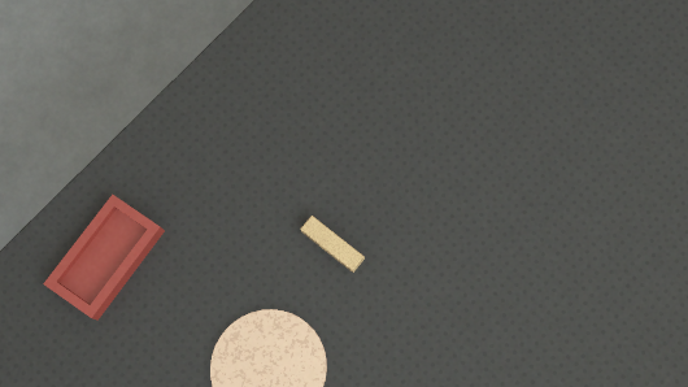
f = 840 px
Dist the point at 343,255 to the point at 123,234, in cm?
20.0
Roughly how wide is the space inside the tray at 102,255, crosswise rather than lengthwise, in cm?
3.8
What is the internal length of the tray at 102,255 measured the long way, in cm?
8.2
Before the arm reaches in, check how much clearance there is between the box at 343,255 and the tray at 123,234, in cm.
12.5
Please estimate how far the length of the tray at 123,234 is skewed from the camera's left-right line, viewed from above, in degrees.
55
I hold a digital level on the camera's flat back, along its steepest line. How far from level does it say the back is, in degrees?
16
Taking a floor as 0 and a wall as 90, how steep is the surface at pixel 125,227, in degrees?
0
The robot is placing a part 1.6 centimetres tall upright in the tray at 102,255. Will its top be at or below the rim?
No.
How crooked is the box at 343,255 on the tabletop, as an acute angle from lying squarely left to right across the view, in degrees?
39
